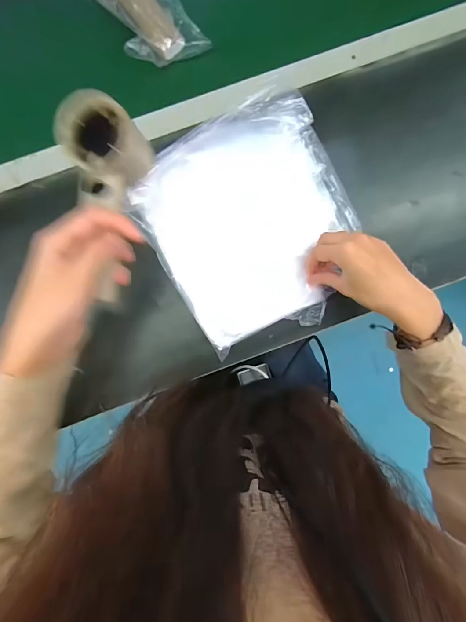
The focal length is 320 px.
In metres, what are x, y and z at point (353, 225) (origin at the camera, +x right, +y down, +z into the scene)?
(0.154, -0.109, 0.412)

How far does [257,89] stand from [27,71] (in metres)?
0.733

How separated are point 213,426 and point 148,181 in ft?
0.955

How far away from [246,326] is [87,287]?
216 mm

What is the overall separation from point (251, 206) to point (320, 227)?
0.312 feet

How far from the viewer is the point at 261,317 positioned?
0.423 m

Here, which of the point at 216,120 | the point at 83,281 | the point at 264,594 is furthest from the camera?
the point at 216,120

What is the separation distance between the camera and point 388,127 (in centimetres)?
42.7

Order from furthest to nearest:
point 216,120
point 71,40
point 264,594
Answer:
point 71,40 → point 216,120 → point 264,594

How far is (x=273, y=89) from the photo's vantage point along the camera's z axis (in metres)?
0.397

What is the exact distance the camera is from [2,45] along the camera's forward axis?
733 mm

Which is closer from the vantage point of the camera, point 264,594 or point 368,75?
point 264,594

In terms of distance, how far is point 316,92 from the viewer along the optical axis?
0.410 meters

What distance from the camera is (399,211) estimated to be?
17.21 inches

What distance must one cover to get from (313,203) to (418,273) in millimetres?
172

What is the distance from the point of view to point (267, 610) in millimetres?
182

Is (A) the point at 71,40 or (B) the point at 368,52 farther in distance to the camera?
(A) the point at 71,40

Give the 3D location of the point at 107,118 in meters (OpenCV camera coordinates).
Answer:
(-0.099, -0.152, 0.254)

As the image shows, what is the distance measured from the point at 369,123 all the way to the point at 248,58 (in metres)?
0.226

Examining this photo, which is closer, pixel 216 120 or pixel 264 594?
pixel 264 594

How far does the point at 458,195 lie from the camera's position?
424mm

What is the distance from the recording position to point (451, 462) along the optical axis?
0.364m

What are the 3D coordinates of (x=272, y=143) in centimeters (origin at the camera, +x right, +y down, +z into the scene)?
(5.0, -21.1, 40.6)
